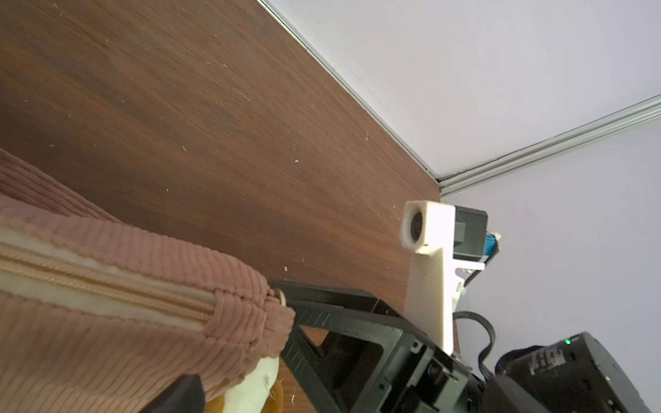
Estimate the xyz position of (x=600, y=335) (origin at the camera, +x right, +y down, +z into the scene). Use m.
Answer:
(0.464, 0.206, 0.473)

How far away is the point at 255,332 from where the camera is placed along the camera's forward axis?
118 mm

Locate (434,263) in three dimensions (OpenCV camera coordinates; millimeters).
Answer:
(66, 34, 180)

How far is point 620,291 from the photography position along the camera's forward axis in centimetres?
47.5

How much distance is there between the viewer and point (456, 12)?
0.429 meters

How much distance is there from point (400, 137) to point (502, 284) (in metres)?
0.376

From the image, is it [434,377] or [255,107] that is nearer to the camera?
[434,377]

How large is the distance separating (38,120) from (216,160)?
120 millimetres

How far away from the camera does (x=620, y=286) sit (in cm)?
47.8

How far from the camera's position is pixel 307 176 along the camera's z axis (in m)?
0.388

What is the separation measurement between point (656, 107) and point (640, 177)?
0.126 meters

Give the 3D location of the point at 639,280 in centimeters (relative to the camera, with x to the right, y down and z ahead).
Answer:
(52.2, 11.5, 46.4)

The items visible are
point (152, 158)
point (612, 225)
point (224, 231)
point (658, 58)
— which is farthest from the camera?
point (612, 225)

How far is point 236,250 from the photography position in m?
0.276

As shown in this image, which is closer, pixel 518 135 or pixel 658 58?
pixel 658 58

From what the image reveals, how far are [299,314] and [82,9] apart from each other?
276mm

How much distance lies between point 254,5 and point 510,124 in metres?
0.534

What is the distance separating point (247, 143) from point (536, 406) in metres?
0.312

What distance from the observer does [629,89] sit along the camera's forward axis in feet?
1.673

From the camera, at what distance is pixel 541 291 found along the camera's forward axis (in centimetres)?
55.6

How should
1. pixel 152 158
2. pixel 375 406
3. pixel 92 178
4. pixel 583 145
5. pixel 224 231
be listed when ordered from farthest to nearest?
1. pixel 583 145
2. pixel 224 231
3. pixel 152 158
4. pixel 92 178
5. pixel 375 406

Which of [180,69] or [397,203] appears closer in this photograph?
[180,69]

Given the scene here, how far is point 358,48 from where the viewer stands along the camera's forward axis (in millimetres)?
494
